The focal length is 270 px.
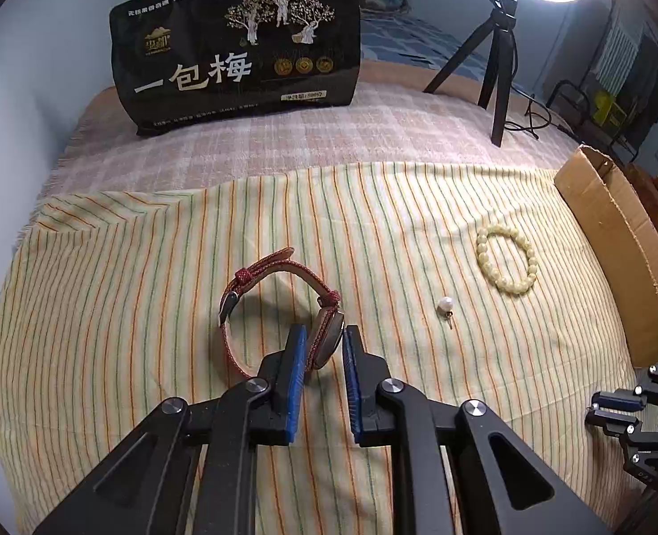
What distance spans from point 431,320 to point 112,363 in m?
0.183

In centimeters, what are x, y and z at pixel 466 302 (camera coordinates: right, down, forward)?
(8.6, 2.2, 15.6)

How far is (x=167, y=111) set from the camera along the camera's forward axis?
19.4 centimetres

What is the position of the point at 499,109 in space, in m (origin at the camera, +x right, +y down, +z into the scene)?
(0.211, -0.192, 0.248)

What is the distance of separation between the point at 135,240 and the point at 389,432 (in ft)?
0.576

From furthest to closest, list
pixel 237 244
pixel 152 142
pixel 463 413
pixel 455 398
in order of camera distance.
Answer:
pixel 152 142, pixel 237 244, pixel 455 398, pixel 463 413

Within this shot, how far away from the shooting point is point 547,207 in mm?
214

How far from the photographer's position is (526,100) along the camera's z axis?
0.413 metres

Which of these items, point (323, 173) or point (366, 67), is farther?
point (366, 67)

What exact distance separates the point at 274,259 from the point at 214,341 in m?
0.052

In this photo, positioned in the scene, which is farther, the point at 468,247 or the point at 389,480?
the point at 468,247

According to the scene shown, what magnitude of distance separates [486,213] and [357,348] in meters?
0.165

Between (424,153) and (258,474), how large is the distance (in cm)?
26.5

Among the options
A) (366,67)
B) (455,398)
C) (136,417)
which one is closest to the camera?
(136,417)

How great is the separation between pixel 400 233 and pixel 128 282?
0.174 meters

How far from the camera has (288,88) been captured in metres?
0.219

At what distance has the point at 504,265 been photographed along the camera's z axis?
17.4cm

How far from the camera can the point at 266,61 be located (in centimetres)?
19.2

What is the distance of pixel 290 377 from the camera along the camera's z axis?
8.1 centimetres

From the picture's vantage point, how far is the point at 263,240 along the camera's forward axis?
159 millimetres

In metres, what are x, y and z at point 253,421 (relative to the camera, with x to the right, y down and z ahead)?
(-0.020, 0.042, 0.064)

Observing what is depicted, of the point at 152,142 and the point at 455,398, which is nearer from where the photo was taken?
the point at 455,398

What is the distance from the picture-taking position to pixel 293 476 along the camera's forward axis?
0.332 ft
